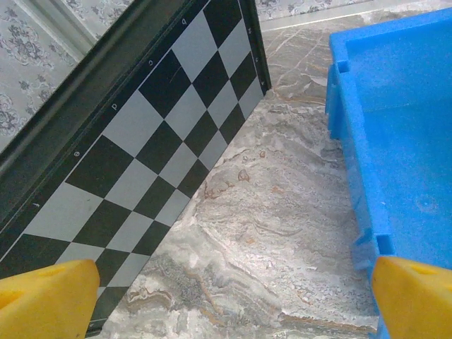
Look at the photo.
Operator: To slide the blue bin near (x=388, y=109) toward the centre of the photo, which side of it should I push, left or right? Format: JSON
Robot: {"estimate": "right"}
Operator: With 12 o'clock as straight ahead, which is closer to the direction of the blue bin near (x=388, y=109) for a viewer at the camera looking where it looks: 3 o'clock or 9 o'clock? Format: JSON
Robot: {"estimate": "3 o'clock"}
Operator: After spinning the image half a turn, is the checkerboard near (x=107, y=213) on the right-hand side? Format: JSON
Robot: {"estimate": "yes"}
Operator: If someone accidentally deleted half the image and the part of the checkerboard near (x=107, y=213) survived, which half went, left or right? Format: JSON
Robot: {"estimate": "right"}
